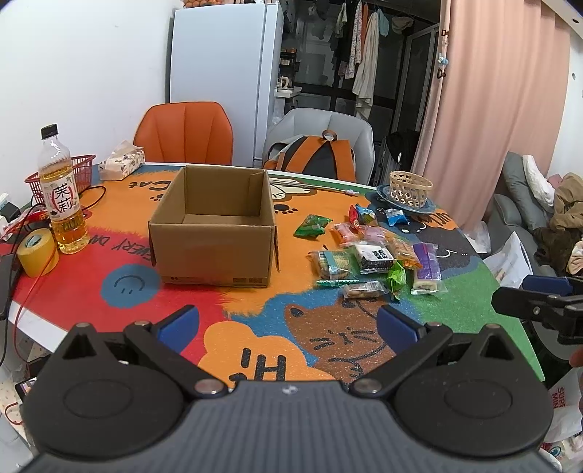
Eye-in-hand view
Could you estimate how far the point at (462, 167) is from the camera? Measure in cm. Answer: 163.5
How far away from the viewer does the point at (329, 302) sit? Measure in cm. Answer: 36.0
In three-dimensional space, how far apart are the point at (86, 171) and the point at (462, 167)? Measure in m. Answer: 2.137
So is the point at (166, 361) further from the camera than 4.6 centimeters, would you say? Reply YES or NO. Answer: YES
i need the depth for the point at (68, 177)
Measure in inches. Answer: 12.5
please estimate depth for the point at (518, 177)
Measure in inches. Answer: 60.1
